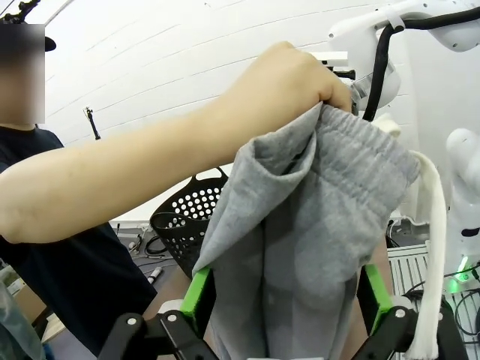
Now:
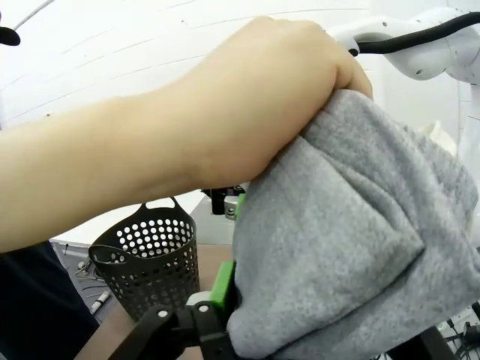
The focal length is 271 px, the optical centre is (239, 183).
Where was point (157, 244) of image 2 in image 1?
[208, 211]
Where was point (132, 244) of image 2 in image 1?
[186, 212]
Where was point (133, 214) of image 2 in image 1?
[185, 187]
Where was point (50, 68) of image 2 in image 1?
[82, 64]
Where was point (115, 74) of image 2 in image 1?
[147, 61]
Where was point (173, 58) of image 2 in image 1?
[202, 40]
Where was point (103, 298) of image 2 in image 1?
[155, 273]
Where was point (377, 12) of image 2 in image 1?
out of view
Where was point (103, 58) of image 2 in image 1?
[133, 47]
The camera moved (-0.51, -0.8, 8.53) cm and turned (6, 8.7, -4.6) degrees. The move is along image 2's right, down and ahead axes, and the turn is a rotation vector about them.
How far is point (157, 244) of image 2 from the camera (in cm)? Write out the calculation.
Match in image 1: (208, 211)
Lens distortion: small
Corrected for the turn = (208, 211) rotated by (-6, -8.7, 4.6) degrees = (161, 237)
Shift in y = 237 - 244 = -7 px, too small to triangulate
Depth: about 68.7 cm
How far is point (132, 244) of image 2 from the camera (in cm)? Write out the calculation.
Match in image 1: (186, 212)
Lens distortion: too large to triangulate
Depth: about 65.1 cm
